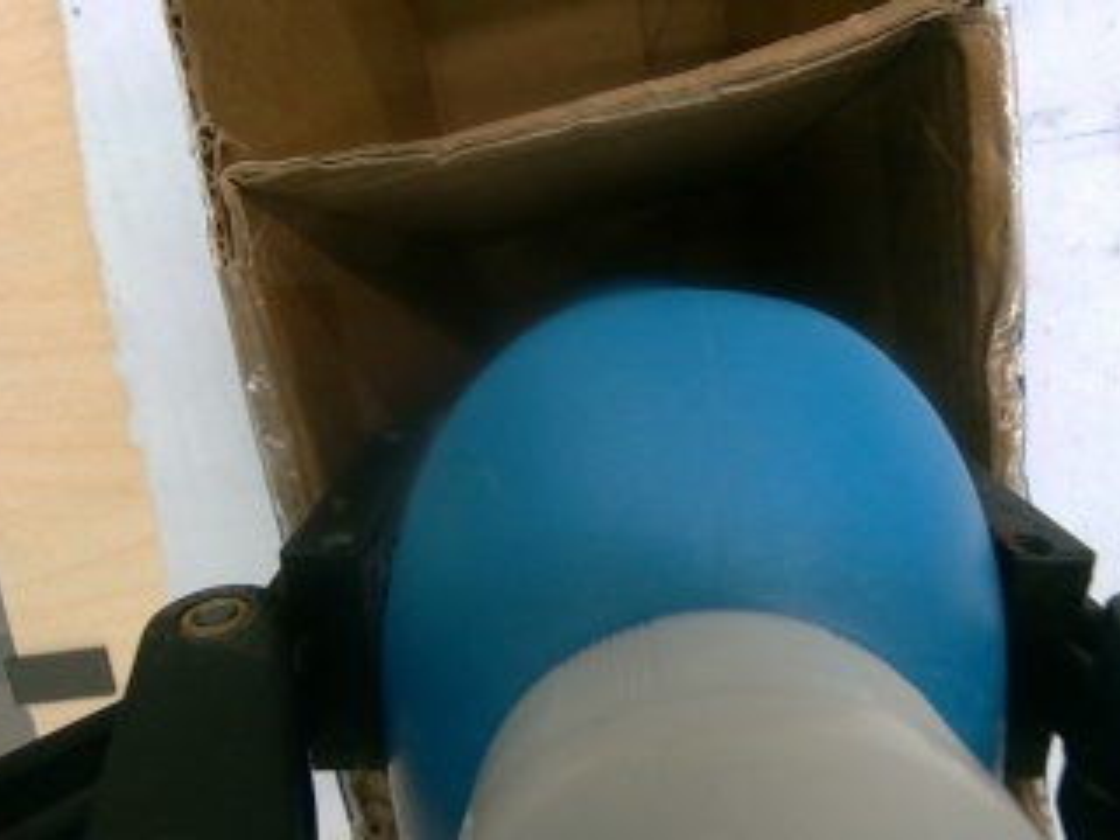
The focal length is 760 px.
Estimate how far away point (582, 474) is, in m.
0.071
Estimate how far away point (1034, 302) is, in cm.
24.6
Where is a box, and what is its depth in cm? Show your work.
Pixel: (474, 155)
Edge pixels: (217, 265), (1013, 211)
Apparent size = sqrt((1013 - 217)^2 + (265 - 211)^2) = 798 px
Real size: about 10.0 cm
Distance = focal length * real size / apparent size = 760 * 10.0 / 798 = 9.5 cm
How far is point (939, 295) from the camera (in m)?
0.092
